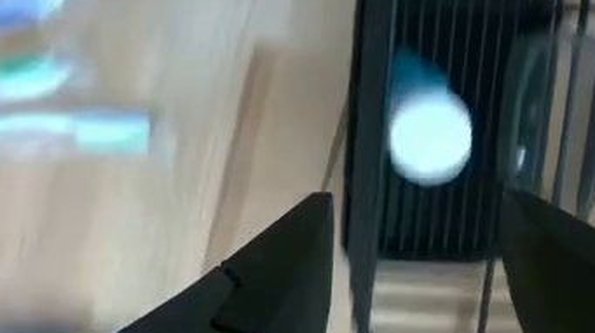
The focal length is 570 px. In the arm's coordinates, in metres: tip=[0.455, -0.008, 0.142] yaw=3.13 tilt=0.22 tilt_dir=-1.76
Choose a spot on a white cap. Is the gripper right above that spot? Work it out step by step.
White cap: pixel (426, 136)
Going straight down, the gripper lands at: (407, 169)
Gap right in the image ≈ 0.005 m
Gap up in the image ≈ 0.009 m
Image right, in the arm's axes = (cos(yaw), sin(yaw)) = (cos(3.13), sin(3.13)) = (-1.000, 0.012)
Image up, in the arm's axes = (-sin(yaw), cos(yaw)) = (-0.012, -1.000)
Move = gap right · image right + gap up · image up = 0.005 · (-1.000, 0.012) + 0.009 · (-0.012, -1.000) = (-0.005, -0.009) m
Target = tip + move = (0.455, -0.008) + (-0.005, -0.009) = (0.450, -0.017) m
Length of the move = √((-0.005)² + (-0.009)²) = 0.010 m
Lined up (within 0.02 m)? 0.010 < 0.02, so yes
